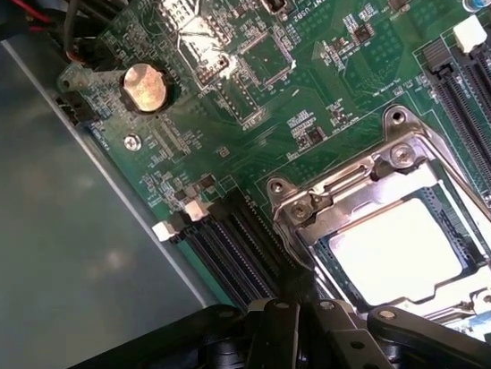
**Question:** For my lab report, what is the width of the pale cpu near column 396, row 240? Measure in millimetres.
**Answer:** Roughly 42 millimetres

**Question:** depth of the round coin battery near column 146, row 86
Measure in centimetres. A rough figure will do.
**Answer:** Roughly 15 centimetres

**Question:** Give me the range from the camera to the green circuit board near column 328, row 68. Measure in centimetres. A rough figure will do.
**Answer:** Roughly 13 centimetres

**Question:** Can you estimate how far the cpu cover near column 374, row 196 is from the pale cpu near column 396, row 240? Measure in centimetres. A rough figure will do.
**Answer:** Roughly 2 centimetres

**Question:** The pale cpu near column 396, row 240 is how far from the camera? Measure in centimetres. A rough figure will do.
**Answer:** Roughly 14 centimetres

